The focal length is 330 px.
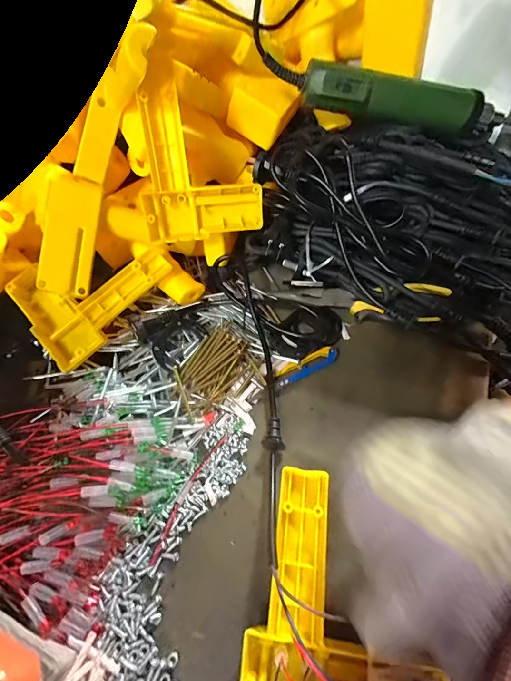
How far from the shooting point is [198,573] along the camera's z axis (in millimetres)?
243

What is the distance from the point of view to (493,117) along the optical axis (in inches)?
13.73

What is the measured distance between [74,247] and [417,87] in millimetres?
367

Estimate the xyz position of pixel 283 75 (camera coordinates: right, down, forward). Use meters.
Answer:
(0.027, -0.254, 0.316)

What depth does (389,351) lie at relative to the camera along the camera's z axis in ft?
1.118

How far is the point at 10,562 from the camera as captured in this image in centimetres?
23.0

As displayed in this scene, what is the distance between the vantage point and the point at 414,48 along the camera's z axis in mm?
346

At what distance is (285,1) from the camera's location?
0.340 m

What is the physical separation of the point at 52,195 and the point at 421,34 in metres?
0.402

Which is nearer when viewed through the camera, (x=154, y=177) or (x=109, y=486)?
(x=109, y=486)

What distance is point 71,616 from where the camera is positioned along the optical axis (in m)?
0.220

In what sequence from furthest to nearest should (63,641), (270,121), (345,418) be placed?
(270,121) > (345,418) > (63,641)

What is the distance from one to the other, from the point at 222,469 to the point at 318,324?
6.86 inches

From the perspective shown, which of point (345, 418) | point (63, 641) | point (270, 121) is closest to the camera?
point (63, 641)

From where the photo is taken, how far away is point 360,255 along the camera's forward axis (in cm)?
32.6

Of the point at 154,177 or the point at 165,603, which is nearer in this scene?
the point at 165,603

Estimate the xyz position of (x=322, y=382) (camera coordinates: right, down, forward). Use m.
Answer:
(0.066, 0.041, 0.321)

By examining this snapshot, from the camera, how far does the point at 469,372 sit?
315mm

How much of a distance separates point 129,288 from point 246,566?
271 millimetres

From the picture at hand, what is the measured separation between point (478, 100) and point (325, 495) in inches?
16.01

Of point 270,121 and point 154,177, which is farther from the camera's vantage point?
point 270,121

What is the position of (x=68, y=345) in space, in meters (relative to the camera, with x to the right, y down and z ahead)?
(-0.192, 0.005, 0.338)

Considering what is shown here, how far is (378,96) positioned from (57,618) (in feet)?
1.638
